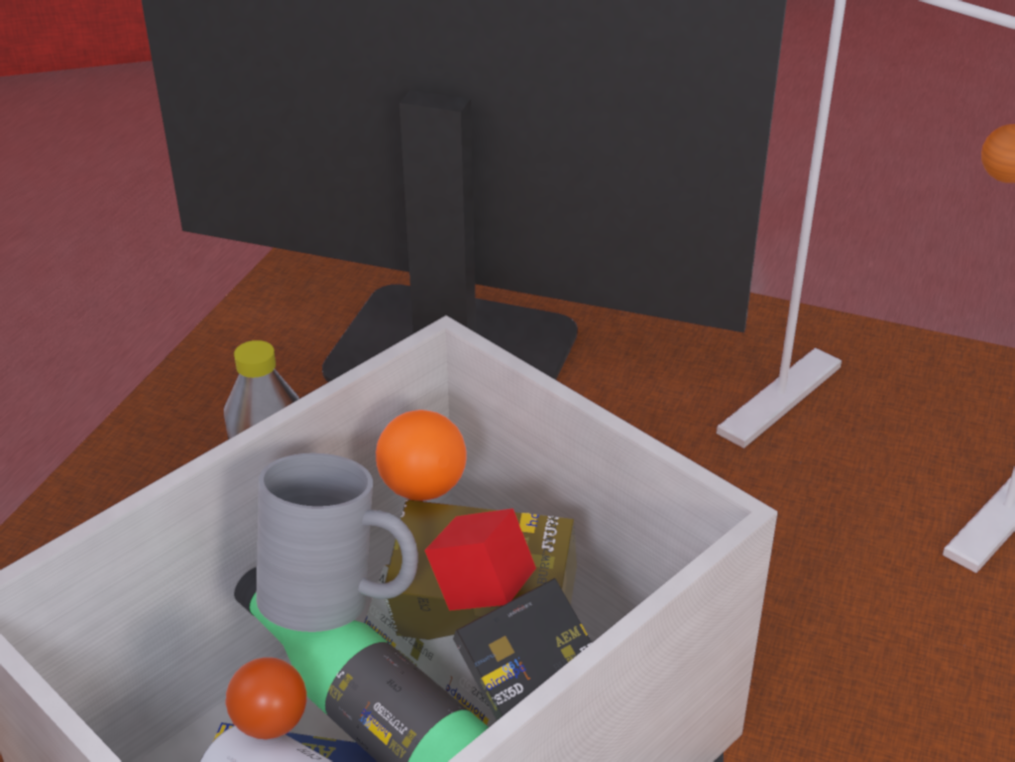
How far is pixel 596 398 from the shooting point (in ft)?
4.23

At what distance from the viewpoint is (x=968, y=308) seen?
260.0 centimetres

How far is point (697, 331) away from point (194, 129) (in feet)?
1.72

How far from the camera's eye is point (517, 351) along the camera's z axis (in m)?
1.33

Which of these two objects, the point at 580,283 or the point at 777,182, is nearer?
the point at 580,283

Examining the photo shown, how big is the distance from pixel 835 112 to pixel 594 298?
2.17m

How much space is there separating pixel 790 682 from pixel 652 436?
0.29m

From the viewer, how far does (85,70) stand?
3425mm

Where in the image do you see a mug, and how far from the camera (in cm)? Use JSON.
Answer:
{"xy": [321, 543], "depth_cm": 84.9}

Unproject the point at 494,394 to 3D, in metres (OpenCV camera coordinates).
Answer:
(-0.010, 0.010, 0.999)

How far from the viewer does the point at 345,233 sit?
129.5 cm

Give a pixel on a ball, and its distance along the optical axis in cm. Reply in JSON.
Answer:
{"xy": [266, 698], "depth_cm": 78.3}

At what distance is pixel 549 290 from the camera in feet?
4.13

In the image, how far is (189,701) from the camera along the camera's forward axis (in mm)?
982

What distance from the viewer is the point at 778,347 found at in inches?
53.19

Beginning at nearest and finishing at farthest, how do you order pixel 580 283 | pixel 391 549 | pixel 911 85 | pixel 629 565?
pixel 629 565, pixel 391 549, pixel 580 283, pixel 911 85

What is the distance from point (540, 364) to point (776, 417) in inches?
8.98

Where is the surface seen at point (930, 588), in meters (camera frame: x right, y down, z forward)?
(0.338, 0.166, 1.098)

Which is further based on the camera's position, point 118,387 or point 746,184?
point 118,387
